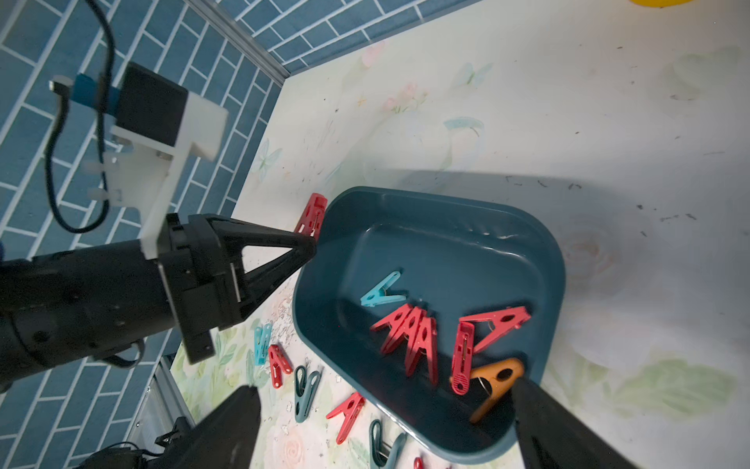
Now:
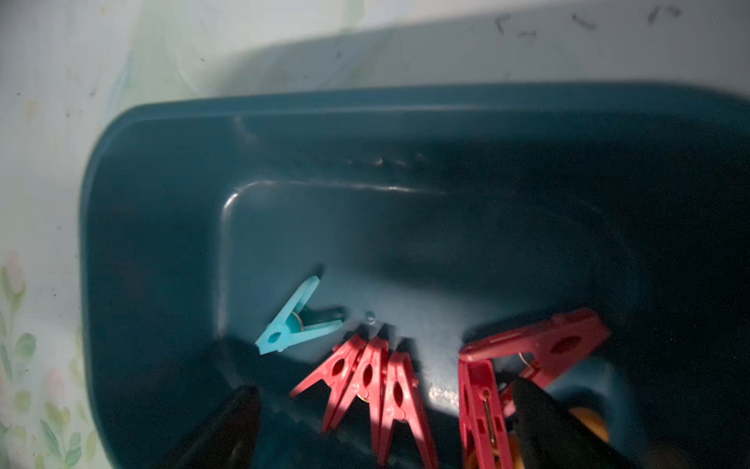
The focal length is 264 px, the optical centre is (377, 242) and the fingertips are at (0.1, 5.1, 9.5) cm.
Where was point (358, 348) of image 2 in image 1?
[410, 308]
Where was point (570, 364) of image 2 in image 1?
[508, 327]
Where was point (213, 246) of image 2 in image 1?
[353, 249]
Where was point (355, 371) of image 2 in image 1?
[405, 320]
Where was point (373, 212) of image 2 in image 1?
[434, 247]
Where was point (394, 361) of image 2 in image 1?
[426, 317]
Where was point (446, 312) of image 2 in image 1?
[458, 300]
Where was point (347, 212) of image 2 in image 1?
[421, 244]
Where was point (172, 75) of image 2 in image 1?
[359, 173]
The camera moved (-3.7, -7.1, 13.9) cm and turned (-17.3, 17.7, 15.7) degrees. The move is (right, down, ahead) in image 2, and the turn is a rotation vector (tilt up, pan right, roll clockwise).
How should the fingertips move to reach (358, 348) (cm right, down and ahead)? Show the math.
In image 1: (410, 308)
Lens distortion: small
With the camera's turn undone = (410, 308) rotated by (17.3, -17.7, -15.7) degrees = (334, 227)
Shift in y = 227 - 348 = -121 px
Pixels from centre = 227 - 242 = -15 px
Depth = (focal length * move down - pixels from centre * move ahead) / shift = (264 * (-7.1) - (-15) * 13.9) / (-121) = (-1874.4 - (-208.5)) / (-121) = -1665.9 / (-121) = 13.8 cm
Right of the camera ~ -1.0 cm
Down from the camera ~ 5.1 cm
Offset = (right, down, depth) - fingertips = (-1.0, 5.1, 13.8) - (0.1, 5.1, 9.5) = (-1.1, 0.0, 4.3) cm
Between the fingers? no
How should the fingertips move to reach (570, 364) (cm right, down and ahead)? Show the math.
In image 1: (508, 327)
Lens distortion: small
With the camera's turn undone = (508, 327) rotated by (17.3, -17.7, -15.7) degrees = (421, 218)
Shift in x = 421 - 570 = -149 px
Pixels from centre = 421 - 377 = 44 px
Depth = (focal length * move right - pixels from centre * move ahead) / shift = (264 * (-3.7) - 44 * 13.9) / (-149) = (-976.8 - 611.6) / (-149) = -1588.4 / (-149) = 10.7 cm
Right of the camera ~ 7.8 cm
Down from the camera ~ 4.6 cm
Offset = (right, down, depth) - fingertips = (7.8, 4.6, 10.7) - (0.1, 5.1, 9.5) = (7.7, -0.5, 1.2) cm
Between the fingers? no
